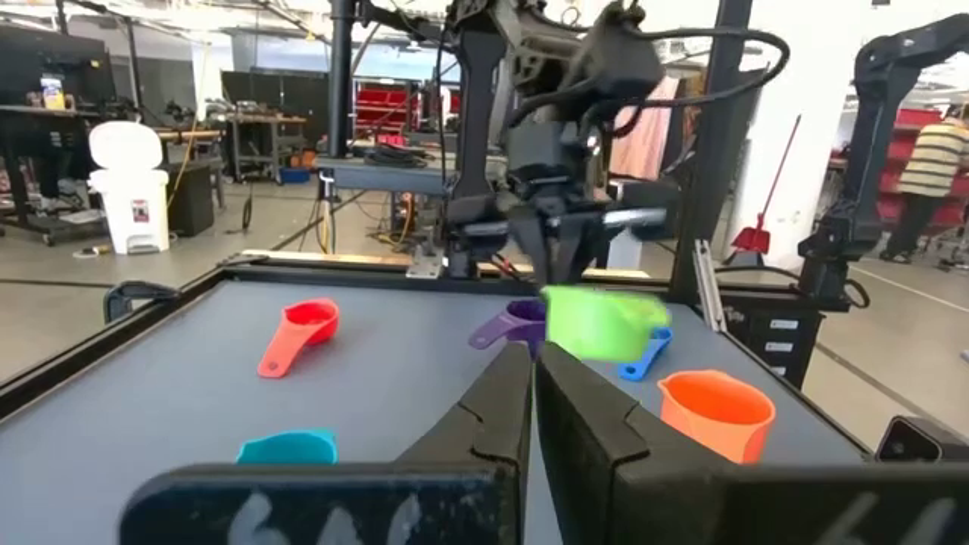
the orange cup at (729, 411) left/right from fingers:
right 19 centimeters
end effector approach distance the orange cup at (729, 411):
24 centimeters
the orange cup at (729, 411) above/below tool axis (wrist cam):
down 19 centimeters
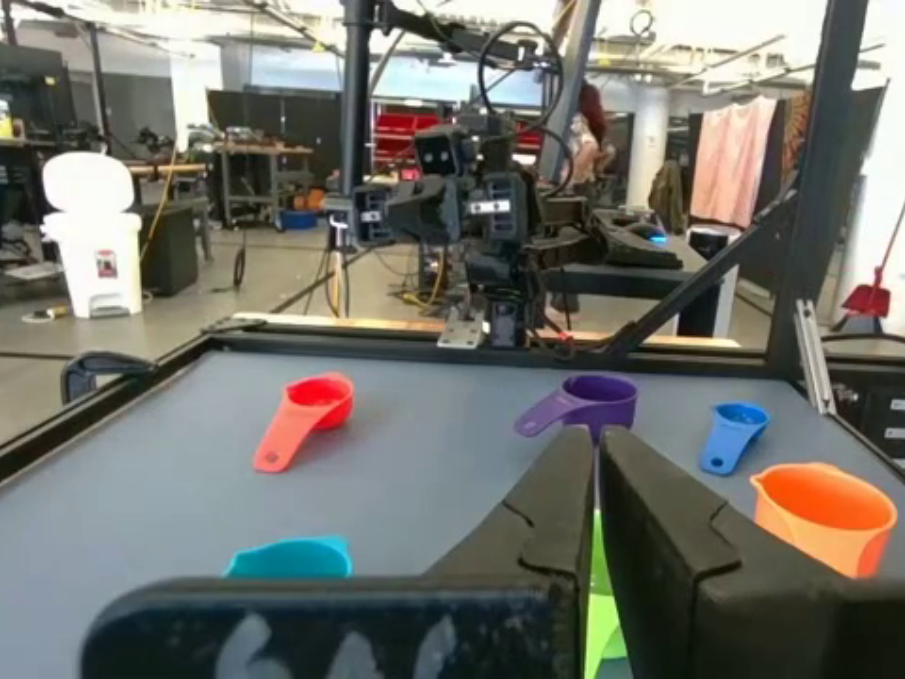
the orange cup at (830, 502) left/right from fingers:
right 18 centimeters
end effector approach distance the orange cup at (830, 502):
24 centimeters
the orange cup at (830, 502) above/below tool axis (wrist cam):
down 18 centimeters
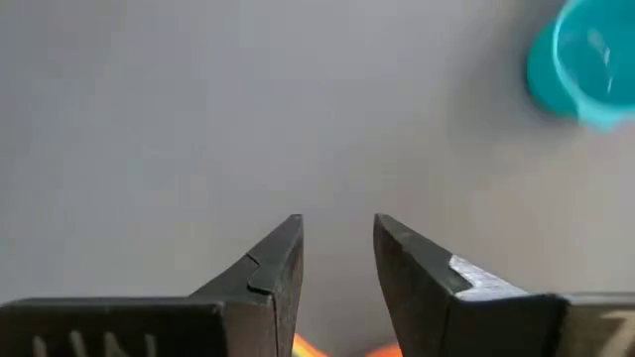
the small blue plastic measuring cup at (580, 63) left/right from fingers:
right 14 centimeters
end effector approach distance the small blue plastic measuring cup at (580, 63):
10 centimeters
the small blue plastic measuring cup at (580, 63) above/below tool axis (wrist cam):
up 5 centimeters
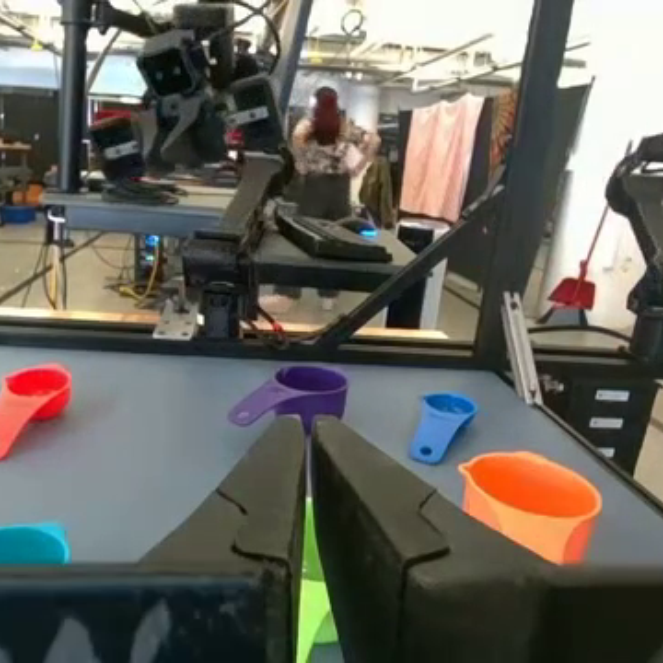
the orange cup at (512, 481) left/right from fingers:
right 17 centimeters
end effector approach distance the orange cup at (512, 481):
25 centimeters
the orange cup at (512, 481) above/below tool axis (wrist cam):
down 18 centimeters
